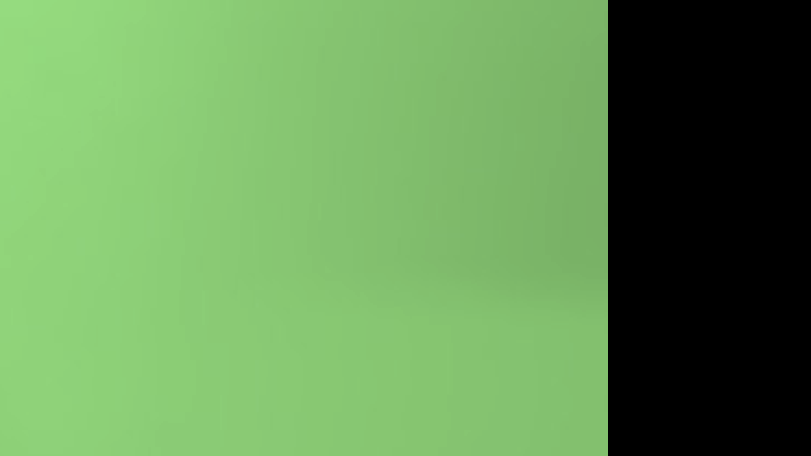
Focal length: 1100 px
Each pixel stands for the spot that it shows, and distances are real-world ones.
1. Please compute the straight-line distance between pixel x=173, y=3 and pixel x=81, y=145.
6.6 centimetres
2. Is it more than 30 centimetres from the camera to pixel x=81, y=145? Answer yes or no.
Yes
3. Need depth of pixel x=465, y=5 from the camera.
41.3 centimetres
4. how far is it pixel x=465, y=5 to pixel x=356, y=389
16.2 centimetres
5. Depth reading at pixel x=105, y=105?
42.1 centimetres
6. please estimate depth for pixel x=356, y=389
46.0 centimetres
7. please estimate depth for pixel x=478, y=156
43.1 centimetres
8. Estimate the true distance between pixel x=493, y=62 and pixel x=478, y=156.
3.7 centimetres
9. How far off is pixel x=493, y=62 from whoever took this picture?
42.0 centimetres
